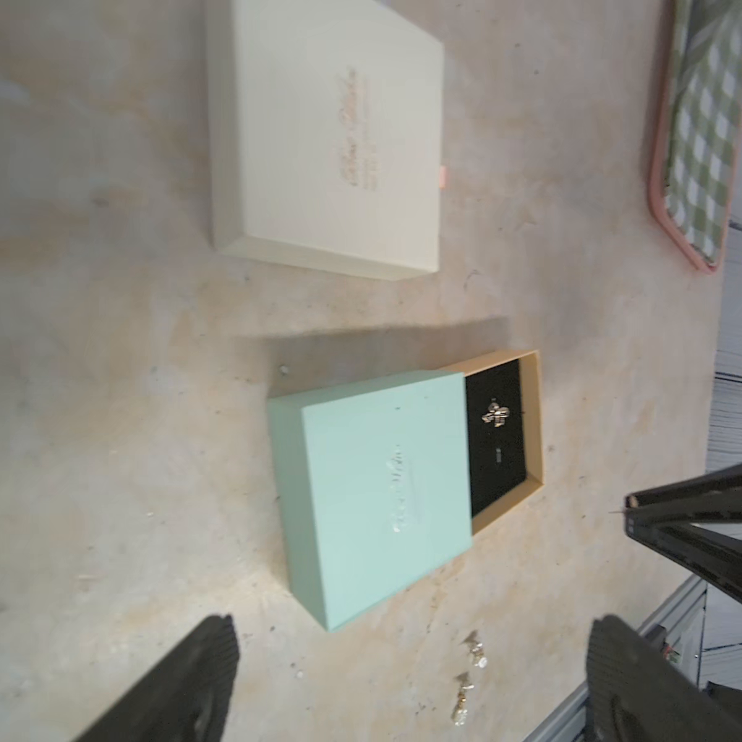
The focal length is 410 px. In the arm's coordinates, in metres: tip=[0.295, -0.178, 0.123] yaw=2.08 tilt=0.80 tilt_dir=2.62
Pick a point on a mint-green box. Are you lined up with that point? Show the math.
Mint-green box: pixel (371, 441)
Going straight down, the gripper lands at: (232, 501)
Gap right in the image ≈ 0.046 m
Gap up in the image ≈ 0.023 m
Image right, in the arm's axes = (cos(yaw), sin(yaw)) = (cos(2.08), sin(2.08)) = (-0.487, 0.873)
Image up, in the arm's axes = (-sin(yaw), cos(yaw)) = (-0.873, -0.487)
Move = gap right × image right + gap up × image up = 0.046 × (-0.487, 0.873) + 0.023 × (-0.873, -0.487) = (-0.042, 0.029) m
Goal = tip + move = (0.295, -0.178) + (-0.042, 0.029) = (0.253, -0.149) m
Distance to move = √((-0.042)² + 0.029²) = 0.051 m
Lined up (within 0.02 m)? 0.051 ≥ 0.02, so no
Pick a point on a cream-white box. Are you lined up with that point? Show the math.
Cream-white box: pixel (326, 73)
Going straight down, the gripper lands at: (232, 501)
Gap right in the image ≈ 0.027 m
Gap up in the image ≈ 0.155 m
Image right, in the arm's axes = (cos(yaw), sin(yaw)) = (cos(2.08), sin(2.08)) = (-0.487, 0.873)
Image up, in the arm's axes = (-sin(yaw), cos(yaw)) = (-0.873, -0.487)
Move = gap right × image right + gap up × image up = 0.027 × (-0.487, 0.873) + 0.155 × (-0.873, -0.487) = (-0.148, -0.052) m
Goal = tip + move = (0.295, -0.178) + (-0.148, -0.052) = (0.147, -0.230) m
Distance to move = √((-0.148)² + (-0.052)²) = 0.157 m
Lined up (within 0.02 m)? 0.157 ≥ 0.02, so no
